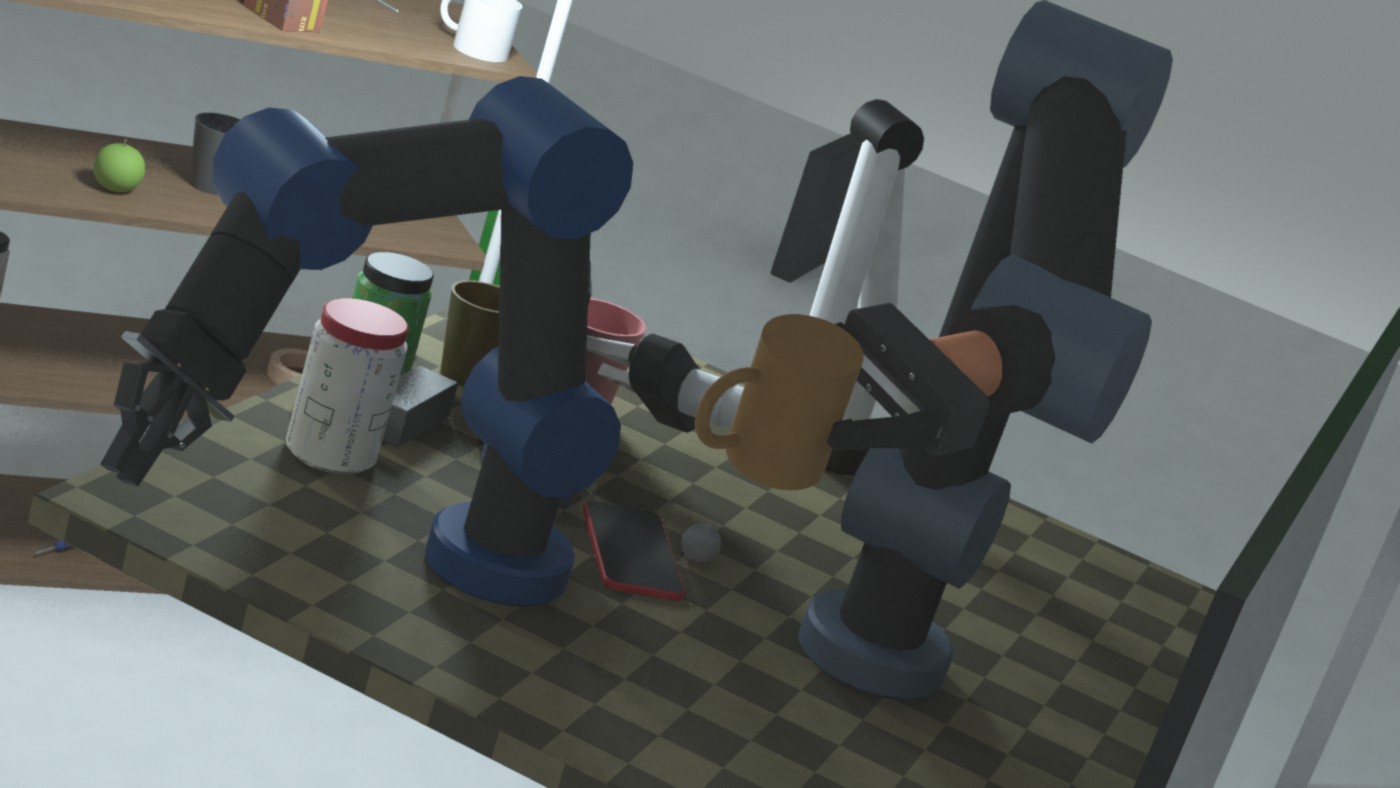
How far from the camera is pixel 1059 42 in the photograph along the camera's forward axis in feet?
6.565

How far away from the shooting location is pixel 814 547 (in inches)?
95.42

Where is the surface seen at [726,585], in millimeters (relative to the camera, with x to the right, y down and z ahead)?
(24, 174, 2292)

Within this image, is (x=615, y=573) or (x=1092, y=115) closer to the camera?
(x=1092, y=115)

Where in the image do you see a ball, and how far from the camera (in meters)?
[701, 542], 2.297 meters

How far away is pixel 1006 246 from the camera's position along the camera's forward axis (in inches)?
80.98

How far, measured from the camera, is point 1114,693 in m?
2.325

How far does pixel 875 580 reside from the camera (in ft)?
7.148

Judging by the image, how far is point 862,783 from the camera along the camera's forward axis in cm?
203.7

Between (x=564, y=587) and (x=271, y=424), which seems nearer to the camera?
(x=564, y=587)

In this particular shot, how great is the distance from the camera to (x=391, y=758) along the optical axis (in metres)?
3.418

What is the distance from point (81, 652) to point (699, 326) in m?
2.090

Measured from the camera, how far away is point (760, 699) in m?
2.115

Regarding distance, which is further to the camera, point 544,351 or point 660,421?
point 660,421

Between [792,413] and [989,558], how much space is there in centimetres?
88.0

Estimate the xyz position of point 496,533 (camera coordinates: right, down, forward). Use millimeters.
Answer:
(-172, 118, 2134)

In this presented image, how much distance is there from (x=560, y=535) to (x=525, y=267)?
29.4cm

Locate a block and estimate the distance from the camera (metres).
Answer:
(418, 405), 2.358 metres

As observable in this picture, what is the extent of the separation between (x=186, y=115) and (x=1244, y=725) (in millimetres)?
2675
